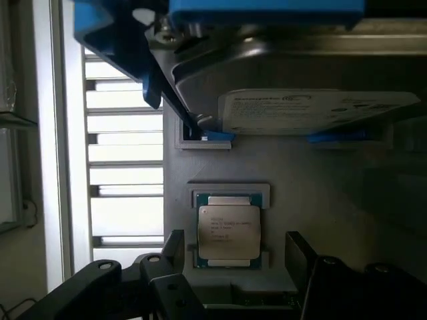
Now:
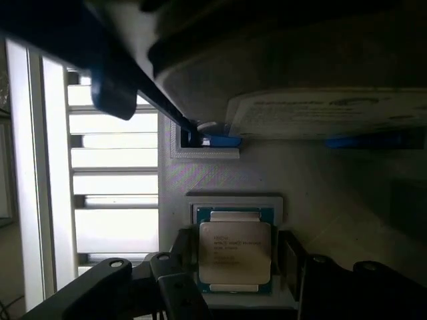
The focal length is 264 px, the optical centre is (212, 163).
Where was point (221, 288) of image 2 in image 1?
[218, 262]
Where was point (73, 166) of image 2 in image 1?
[90, 160]
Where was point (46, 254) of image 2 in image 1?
[65, 237]
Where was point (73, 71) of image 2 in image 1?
[90, 79]
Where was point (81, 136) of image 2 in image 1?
[97, 134]
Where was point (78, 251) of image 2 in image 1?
[93, 234]
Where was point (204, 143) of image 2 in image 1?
[203, 138]
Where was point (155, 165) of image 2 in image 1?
[161, 158]
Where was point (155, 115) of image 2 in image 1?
[161, 115]
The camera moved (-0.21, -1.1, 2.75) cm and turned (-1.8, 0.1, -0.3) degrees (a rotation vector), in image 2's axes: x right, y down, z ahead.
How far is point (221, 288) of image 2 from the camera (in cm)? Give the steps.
Match in image 1: (218, 262)
Lens distortion: small
Without the rotation = (218, 262) rotated by (1.8, -0.1, 0.3) degrees = (217, 253)
Parallax in y = 253 - 288 = -35 px
Pixels from centre = 253 - 163 = 90 px
Depth = (focal length * move down - pixels from centre * move ahead) / parallax = (264 * (-1.1) - 90 * 2.75) / (-35) = (-290.4 - 247.5) / (-35) = -537.9 / (-35) = 15.4 cm
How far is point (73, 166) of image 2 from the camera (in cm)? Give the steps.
Match in image 1: (90, 160)
Lens distortion: small
Without the rotation = (90, 160) rotated by (1.8, -0.1, 0.3) degrees = (89, 151)
Parallax in x = 89 - 73 = 16 px
Pixels from centre = 89 - 212 = -123 px
Depth = (focal length * move right - pixels from centre * move ahead) / parallax = (264 * (-0.21) - (-123) * 2.75) / 16 = (-55.44 - (-338.25)) / 16 = 282.81 / 16 = 17.7 cm
